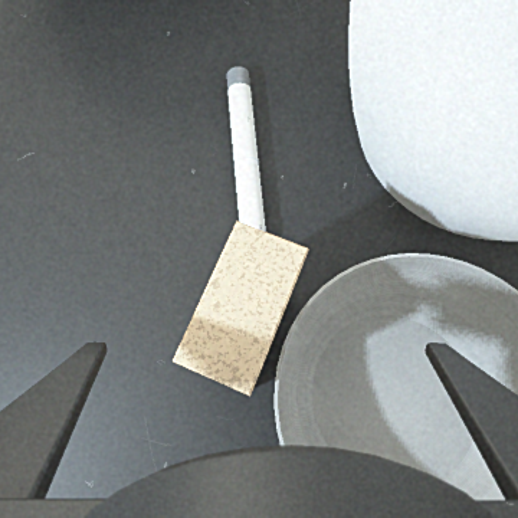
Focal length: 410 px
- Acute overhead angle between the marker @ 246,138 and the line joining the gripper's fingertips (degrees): 85
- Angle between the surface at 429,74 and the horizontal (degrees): 87
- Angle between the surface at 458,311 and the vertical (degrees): 30
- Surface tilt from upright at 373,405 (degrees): 90
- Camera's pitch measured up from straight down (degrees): 16
